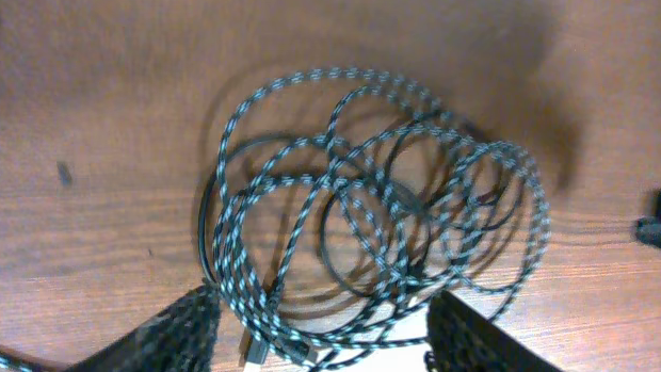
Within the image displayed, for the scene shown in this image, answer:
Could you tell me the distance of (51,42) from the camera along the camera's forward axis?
171 millimetres

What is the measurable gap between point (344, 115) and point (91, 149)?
0.144m

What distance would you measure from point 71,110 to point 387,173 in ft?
0.600

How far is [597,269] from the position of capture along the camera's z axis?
30.9 centimetres

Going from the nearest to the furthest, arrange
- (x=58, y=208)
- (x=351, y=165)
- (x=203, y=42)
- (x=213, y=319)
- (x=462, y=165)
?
(x=213, y=319) < (x=58, y=208) < (x=203, y=42) < (x=351, y=165) < (x=462, y=165)

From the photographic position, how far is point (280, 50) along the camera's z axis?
21.3 cm

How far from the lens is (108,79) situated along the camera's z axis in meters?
0.179

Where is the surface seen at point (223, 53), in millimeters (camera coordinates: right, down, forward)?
(-62, -77, 200)

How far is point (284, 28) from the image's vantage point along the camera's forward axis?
21.4cm

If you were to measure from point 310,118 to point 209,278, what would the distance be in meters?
0.112

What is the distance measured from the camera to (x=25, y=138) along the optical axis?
16.5 centimetres

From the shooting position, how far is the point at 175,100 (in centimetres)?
19.0

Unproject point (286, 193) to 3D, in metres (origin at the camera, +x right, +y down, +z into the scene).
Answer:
(-0.027, 0.004, 0.210)

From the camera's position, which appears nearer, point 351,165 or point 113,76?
point 113,76

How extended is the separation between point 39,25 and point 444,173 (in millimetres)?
252

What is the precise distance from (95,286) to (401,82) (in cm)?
22.0

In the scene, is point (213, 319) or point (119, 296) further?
point (119, 296)

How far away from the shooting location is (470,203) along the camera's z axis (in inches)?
10.16

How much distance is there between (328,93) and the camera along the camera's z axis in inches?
8.79

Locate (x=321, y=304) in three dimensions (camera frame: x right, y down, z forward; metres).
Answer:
(-0.006, 0.074, 0.215)

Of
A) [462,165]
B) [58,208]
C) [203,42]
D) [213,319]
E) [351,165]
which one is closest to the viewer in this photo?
[213,319]

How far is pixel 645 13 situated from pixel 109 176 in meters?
0.501

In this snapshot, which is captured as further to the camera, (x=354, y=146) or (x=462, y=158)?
(x=462, y=158)
